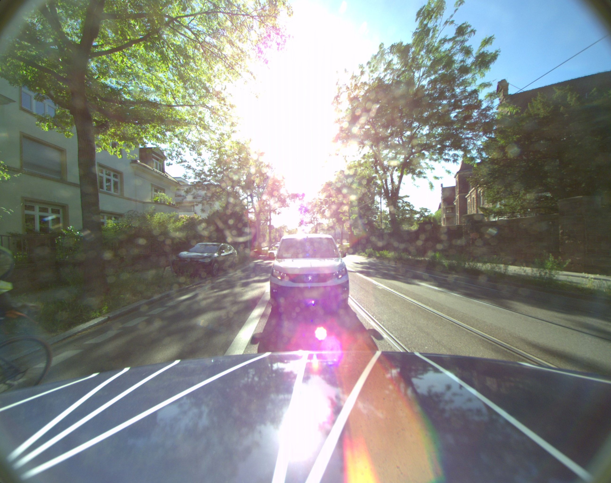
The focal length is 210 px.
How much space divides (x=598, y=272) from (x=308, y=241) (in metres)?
10.1

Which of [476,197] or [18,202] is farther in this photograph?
[476,197]

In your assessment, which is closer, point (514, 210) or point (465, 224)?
point (465, 224)

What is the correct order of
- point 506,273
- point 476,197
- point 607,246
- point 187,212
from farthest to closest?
1. point 476,197
2. point 187,212
3. point 506,273
4. point 607,246

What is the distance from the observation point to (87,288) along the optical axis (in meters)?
5.15

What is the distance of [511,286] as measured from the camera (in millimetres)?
6918

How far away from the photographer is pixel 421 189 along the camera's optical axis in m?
18.6

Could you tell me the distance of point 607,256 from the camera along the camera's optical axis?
7.19m

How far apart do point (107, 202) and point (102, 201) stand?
0.37 meters

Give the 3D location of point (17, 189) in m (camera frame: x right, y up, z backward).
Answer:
(-13.81, 2.57, -10.26)

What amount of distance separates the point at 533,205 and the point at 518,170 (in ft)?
9.02

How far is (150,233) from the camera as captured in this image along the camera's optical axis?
45.4ft

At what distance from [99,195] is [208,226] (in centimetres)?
1295

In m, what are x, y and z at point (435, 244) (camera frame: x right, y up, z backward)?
(9.68, -0.05, -16.06)

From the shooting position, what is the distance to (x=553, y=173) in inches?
444

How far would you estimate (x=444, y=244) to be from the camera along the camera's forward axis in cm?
1512

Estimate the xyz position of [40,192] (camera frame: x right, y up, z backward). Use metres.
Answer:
(-13.86, 2.68, -11.16)

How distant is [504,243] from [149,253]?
18.9 metres

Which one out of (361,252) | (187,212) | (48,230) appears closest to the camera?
(48,230)

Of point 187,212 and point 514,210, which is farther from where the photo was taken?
point 187,212

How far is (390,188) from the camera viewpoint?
14.8 meters

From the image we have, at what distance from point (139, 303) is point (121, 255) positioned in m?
6.06

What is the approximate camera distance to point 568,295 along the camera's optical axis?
567cm
